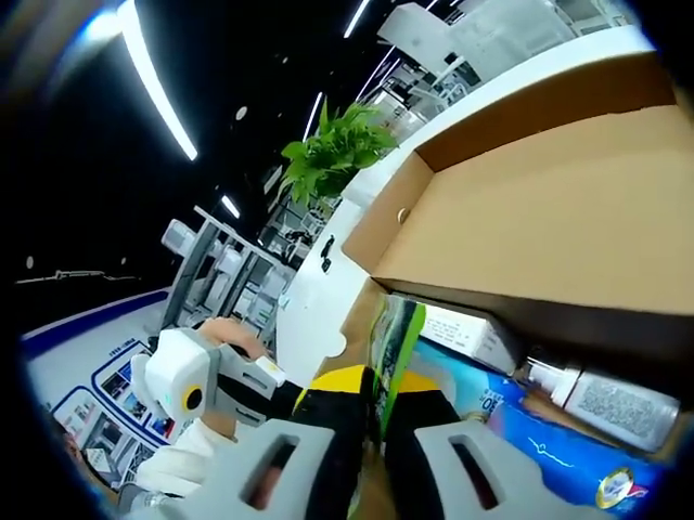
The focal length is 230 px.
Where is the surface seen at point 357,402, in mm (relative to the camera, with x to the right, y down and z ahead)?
(-2, 53, 75)

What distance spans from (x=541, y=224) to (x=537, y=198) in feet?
0.092

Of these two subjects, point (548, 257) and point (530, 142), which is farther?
point (530, 142)

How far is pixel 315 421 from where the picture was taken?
6.2 centimetres

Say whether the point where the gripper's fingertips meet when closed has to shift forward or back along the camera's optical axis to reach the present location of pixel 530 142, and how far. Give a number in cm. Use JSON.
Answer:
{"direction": "forward", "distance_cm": 3.1}

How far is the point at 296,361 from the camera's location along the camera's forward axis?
0.639m

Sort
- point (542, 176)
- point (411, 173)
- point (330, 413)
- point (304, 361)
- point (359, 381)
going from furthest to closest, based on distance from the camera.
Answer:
1. point (304, 361)
2. point (411, 173)
3. point (542, 176)
4. point (359, 381)
5. point (330, 413)

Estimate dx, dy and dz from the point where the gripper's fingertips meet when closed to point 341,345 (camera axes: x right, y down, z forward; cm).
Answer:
(-5.9, 11.7, 33.1)

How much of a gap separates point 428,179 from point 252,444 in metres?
0.348

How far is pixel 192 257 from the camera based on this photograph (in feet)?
5.480

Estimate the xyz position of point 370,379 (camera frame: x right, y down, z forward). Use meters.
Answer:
(0.003, 0.054, 0.097)

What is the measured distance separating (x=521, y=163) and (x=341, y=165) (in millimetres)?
490

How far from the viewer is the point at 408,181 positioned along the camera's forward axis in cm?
30.7

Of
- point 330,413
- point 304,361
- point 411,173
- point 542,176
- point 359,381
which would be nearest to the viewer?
point 330,413

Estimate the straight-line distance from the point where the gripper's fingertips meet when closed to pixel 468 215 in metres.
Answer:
0.148

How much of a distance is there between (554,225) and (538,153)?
9.5 centimetres

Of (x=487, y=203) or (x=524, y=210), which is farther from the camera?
(x=487, y=203)

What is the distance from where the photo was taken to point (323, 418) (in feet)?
0.210

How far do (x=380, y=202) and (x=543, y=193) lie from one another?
8.31 inches

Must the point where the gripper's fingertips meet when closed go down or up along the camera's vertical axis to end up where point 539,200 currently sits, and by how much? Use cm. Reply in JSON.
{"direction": "up", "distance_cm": 10.0}

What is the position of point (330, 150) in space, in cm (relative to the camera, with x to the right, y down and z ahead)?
(-9.0, -30.6, 55.8)

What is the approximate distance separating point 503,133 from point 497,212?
113mm

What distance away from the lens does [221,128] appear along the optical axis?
212.5 cm

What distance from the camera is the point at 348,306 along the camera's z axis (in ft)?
1.764

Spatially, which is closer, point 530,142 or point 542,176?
point 542,176

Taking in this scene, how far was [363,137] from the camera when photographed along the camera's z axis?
54.5 centimetres

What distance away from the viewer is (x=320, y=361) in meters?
0.497
